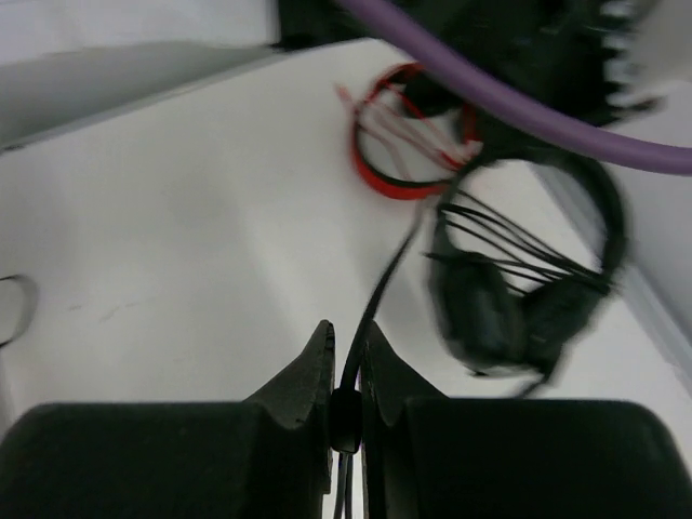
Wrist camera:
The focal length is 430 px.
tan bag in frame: no
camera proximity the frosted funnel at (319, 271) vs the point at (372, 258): no frosted funnel in view
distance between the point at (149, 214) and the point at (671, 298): 68.8 cm
